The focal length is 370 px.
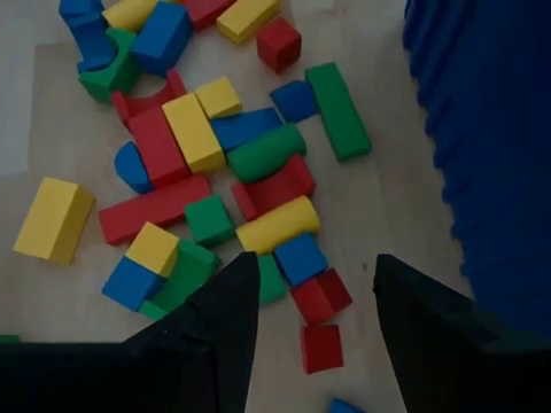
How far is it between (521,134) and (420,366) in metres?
0.162

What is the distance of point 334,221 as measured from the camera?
0.302m

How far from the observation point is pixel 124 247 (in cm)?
30.1

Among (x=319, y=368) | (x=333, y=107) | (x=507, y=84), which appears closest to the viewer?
(x=507, y=84)

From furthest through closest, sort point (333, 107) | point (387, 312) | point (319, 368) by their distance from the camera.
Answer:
1. point (333, 107)
2. point (319, 368)
3. point (387, 312)

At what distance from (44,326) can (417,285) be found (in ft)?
0.975

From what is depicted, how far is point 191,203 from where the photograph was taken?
277mm

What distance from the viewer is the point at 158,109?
30.2cm

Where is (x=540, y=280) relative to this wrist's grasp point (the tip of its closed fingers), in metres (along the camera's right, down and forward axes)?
(0.124, 0.019, 0.079)

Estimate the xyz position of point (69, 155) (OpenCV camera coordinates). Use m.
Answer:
(-0.181, -0.045, 0.327)

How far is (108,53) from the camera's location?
33.3cm

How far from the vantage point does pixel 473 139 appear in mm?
246

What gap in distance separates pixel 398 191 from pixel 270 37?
0.579ft

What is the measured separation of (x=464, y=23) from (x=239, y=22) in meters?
0.203

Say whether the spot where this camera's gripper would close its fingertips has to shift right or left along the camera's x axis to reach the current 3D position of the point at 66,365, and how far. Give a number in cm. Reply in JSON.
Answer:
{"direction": "left", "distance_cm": 3.2}

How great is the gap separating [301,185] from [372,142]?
0.088 meters

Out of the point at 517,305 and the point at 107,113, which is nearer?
the point at 517,305

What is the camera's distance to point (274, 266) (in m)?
0.264

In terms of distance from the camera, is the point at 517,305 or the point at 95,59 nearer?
the point at 517,305

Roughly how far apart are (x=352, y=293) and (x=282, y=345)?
66mm

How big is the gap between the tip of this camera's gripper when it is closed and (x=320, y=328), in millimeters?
173

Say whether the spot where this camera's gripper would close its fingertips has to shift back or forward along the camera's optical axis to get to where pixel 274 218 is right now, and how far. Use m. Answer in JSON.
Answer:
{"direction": "forward", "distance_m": 0.161}

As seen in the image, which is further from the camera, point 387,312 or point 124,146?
point 124,146

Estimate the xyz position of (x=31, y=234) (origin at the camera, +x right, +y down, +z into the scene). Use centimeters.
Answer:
(-18.1, 2.1, 27.6)

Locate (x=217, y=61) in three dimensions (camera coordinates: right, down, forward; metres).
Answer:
(-0.056, -0.140, 0.357)

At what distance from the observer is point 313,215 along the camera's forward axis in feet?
0.888

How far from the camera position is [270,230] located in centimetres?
26.8
